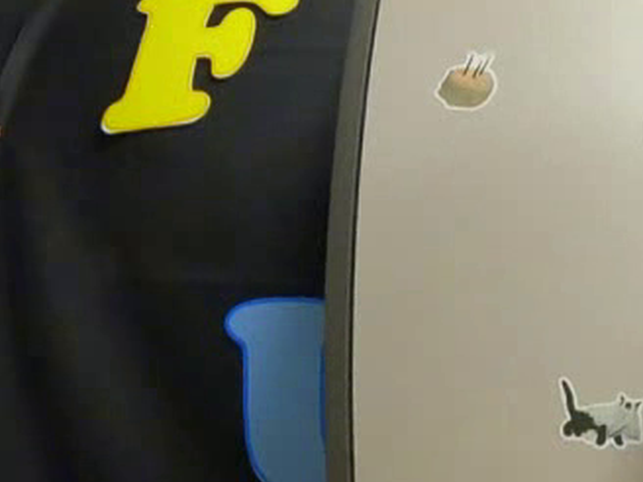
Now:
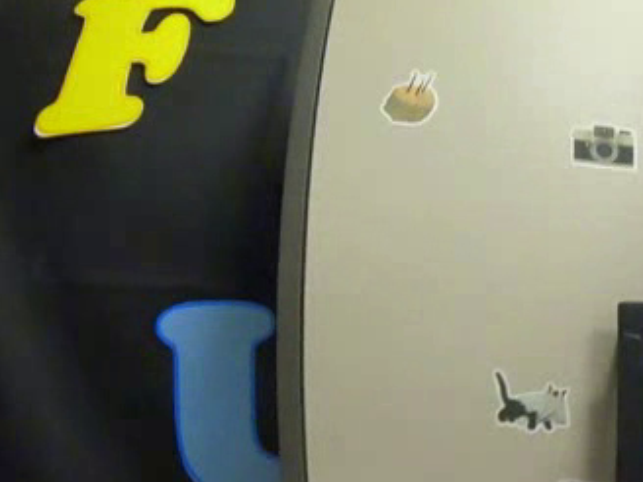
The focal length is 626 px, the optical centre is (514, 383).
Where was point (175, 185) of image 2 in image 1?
[248, 182]
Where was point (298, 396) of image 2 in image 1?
[345, 394]
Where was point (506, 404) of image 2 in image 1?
[573, 416]
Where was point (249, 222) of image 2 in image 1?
[321, 217]
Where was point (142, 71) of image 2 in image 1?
[207, 66]
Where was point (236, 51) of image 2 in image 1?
[302, 45]
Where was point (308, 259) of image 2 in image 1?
[357, 251]
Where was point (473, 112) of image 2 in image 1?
[536, 96]
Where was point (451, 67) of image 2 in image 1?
[511, 49]
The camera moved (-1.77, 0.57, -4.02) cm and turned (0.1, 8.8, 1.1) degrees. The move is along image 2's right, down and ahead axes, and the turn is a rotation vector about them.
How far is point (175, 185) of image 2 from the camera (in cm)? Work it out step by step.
Match in image 1: (248, 182)
Lens distortion: too large to triangulate
Estimated depth ~ 70.9 cm
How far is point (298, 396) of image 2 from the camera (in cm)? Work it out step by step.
Match in image 1: (345, 394)
Lens distortion: too large to triangulate
Estimated depth ~ 40.0 cm
